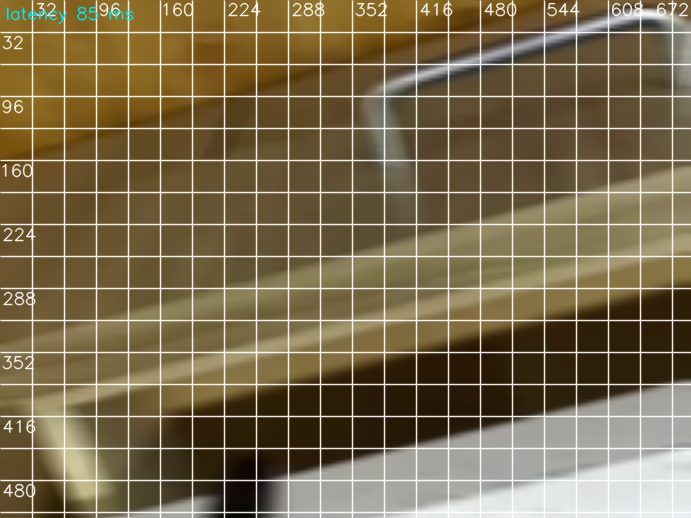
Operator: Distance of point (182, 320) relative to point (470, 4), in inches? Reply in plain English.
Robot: Around 32.1 inches, point to point.
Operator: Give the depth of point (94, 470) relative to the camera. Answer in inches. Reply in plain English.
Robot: I'd say 15.9 inches.
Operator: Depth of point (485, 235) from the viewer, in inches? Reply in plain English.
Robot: Somewhere near 13.8 inches.
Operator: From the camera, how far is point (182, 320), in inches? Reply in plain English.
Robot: Its depth is about 14.3 inches.
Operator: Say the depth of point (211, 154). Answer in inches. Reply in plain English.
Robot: It's roughly 35.3 inches from the lens.
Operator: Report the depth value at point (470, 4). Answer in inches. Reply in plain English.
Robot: 44.2 inches from the camera.
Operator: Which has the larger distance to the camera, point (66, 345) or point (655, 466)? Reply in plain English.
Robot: The more distant is point (66, 345).
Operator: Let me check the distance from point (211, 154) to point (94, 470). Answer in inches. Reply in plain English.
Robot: The distance is about 20.2 inches.
